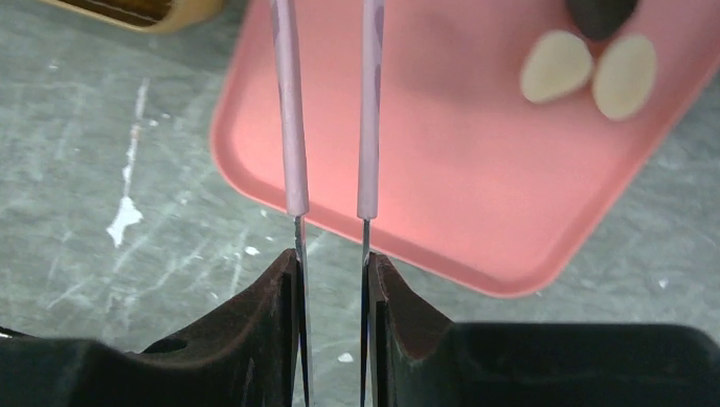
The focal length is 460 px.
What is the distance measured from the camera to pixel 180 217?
28.3 centimetres

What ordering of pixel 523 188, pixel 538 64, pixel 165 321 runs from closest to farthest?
pixel 538 64
pixel 523 188
pixel 165 321

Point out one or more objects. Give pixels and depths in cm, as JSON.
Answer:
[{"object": "tweezers", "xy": [287, 114], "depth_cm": 12.7}, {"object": "pink tray", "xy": [449, 164], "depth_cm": 26.2}]

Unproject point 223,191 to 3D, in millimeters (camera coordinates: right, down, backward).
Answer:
(-83, -7, -274)

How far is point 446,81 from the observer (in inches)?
9.50

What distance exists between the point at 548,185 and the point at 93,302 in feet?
1.020

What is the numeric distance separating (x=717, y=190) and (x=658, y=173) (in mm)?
39

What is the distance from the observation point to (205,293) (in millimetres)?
307

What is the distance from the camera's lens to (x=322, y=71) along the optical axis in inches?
9.50

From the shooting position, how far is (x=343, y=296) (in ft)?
1.002

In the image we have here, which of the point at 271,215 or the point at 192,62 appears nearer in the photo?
the point at 192,62

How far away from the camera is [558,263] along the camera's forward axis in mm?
279

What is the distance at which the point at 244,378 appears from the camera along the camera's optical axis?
0.230 ft

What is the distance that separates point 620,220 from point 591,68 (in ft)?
0.343

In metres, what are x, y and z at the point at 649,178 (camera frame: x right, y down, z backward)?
(0.168, -0.015, -0.264)

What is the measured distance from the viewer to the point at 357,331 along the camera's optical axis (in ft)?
1.042

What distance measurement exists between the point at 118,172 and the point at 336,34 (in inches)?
6.08

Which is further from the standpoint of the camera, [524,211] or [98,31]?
[524,211]
